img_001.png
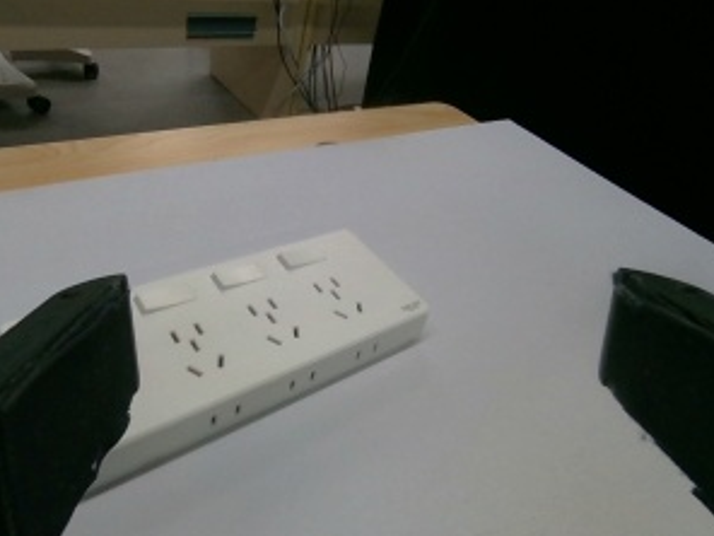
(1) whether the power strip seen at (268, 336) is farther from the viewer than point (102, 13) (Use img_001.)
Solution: No
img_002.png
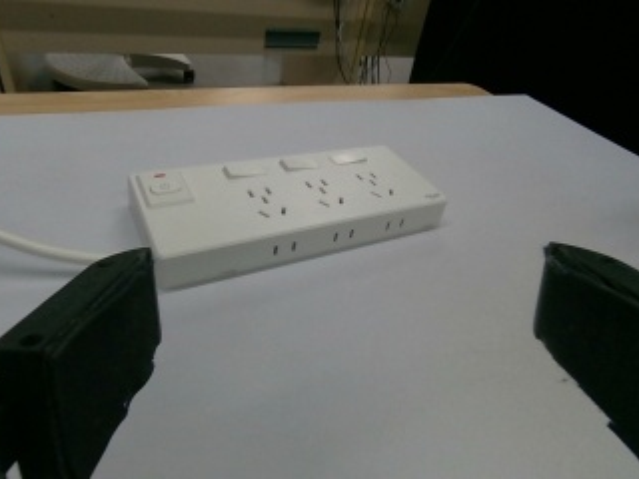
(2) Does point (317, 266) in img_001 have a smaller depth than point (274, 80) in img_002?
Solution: Yes
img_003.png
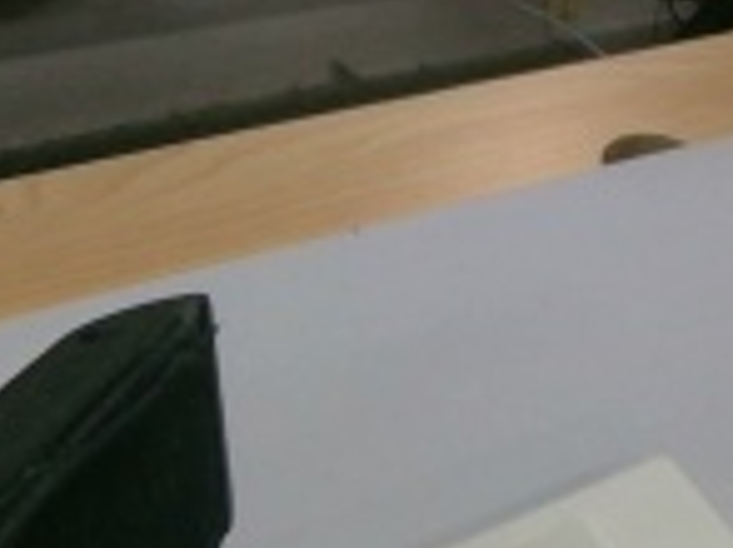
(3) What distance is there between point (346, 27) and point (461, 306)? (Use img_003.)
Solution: Approx. 143.4 centimetres
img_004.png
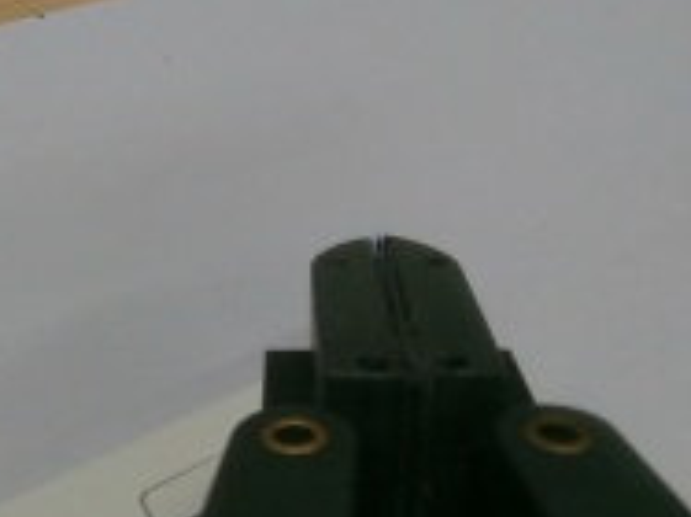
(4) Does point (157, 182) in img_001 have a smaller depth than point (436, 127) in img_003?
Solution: Yes
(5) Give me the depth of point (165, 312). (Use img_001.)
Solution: Approx. 26.3 centimetres
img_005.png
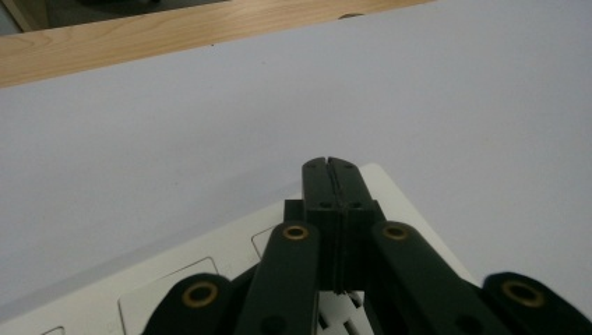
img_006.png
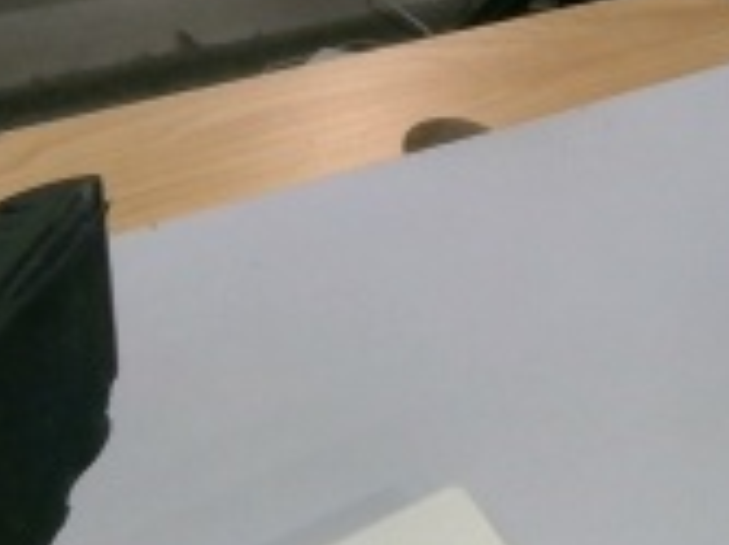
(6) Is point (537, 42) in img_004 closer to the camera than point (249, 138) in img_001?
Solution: Yes
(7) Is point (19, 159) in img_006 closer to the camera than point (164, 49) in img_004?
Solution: No
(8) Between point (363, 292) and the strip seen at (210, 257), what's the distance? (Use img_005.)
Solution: Approx. 5.1 centimetres
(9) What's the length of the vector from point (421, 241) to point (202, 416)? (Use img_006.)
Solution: Approx. 10.6 centimetres
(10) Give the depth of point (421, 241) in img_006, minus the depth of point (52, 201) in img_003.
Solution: -8.3 centimetres
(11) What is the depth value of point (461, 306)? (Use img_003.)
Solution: Approx. 36.3 centimetres
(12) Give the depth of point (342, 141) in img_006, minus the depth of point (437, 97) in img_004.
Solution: 18.8 centimetres
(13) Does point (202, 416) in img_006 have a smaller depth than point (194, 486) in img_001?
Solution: No
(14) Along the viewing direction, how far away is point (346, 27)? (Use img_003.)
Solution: Approx. 173.9 centimetres
